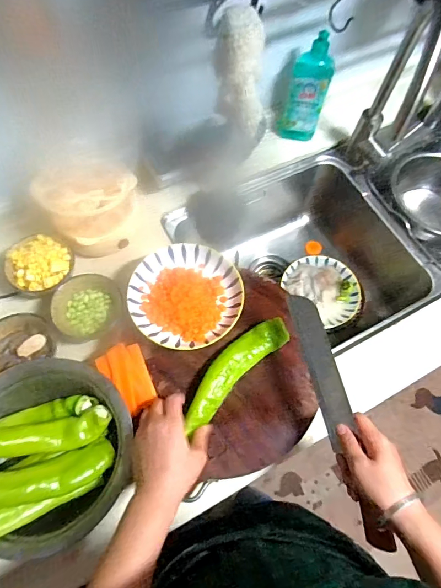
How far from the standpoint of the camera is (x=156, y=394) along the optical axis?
0.56m

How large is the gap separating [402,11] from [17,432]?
98.3 cm

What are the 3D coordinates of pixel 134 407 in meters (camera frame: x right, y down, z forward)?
(-0.119, 0.157, 0.543)

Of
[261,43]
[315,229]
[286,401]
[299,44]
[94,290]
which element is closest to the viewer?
[261,43]

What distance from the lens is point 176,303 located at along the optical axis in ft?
1.98

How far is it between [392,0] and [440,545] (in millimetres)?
884

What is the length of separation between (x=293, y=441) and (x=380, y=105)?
2.023 feet

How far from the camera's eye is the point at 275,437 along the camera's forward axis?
55.5 centimetres

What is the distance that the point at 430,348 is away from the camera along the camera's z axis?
32.22 inches

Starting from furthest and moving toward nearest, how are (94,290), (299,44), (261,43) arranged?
(299,44) > (94,290) > (261,43)

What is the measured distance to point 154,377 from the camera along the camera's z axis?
0.57m

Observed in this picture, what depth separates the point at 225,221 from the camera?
847 millimetres

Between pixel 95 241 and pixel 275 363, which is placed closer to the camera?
pixel 275 363

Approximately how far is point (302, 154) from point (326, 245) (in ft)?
0.77

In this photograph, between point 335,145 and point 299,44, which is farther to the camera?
point 335,145

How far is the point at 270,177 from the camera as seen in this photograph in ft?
2.75

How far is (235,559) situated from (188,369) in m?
0.25

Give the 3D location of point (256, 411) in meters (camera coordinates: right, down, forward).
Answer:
(0.051, 0.169, 0.567)

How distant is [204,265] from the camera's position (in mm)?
641

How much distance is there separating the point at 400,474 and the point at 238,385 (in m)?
0.23

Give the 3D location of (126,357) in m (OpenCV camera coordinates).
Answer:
(-0.138, 0.093, 0.576)

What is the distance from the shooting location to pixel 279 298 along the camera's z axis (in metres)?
0.62

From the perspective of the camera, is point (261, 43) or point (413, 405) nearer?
point (261, 43)
